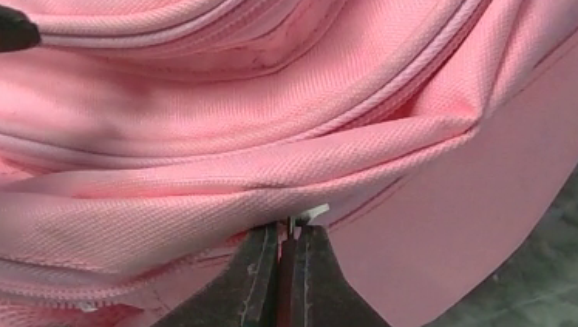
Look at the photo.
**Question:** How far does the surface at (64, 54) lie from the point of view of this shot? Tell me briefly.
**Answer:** Estimated at 16.2 centimetres.

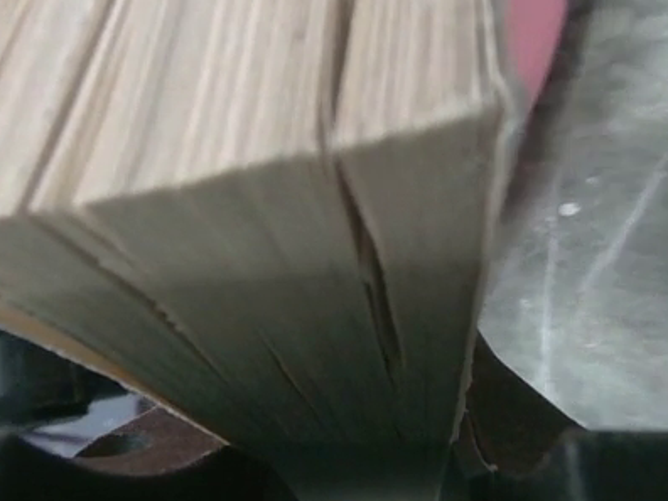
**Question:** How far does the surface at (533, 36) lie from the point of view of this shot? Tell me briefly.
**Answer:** Estimated at 26.3 centimetres.

